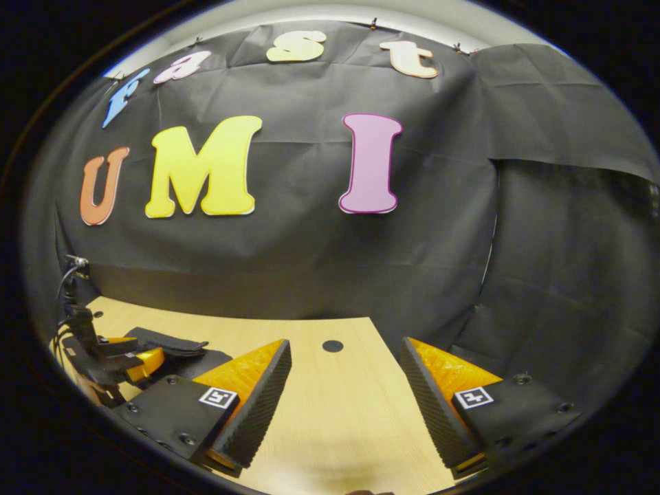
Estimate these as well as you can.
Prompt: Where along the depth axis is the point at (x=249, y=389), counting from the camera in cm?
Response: 7.6

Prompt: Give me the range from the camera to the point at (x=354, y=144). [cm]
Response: 61.7

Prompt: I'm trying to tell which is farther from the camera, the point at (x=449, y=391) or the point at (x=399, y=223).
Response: point at (x=399, y=223)

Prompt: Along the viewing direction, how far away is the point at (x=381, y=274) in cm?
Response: 75.7

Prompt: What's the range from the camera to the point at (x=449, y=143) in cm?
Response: 65.0

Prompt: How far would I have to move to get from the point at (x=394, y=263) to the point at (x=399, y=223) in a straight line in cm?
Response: 16.1

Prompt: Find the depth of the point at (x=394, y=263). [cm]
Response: 75.2

